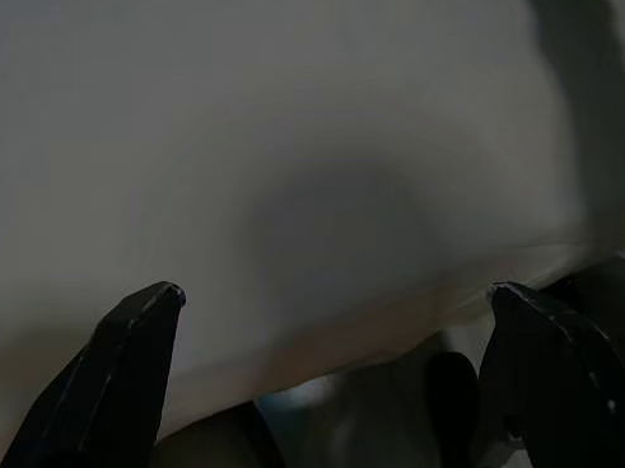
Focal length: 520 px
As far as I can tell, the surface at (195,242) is 8.8 inches from the camera.
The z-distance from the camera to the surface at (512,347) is 3.9 inches.
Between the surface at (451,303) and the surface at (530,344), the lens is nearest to the surface at (530,344).
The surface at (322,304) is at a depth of 9.3 inches.
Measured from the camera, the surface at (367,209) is 9.3 inches away.
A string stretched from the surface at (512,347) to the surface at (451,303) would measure 6.7 inches.
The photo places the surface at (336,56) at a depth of 10.3 inches.
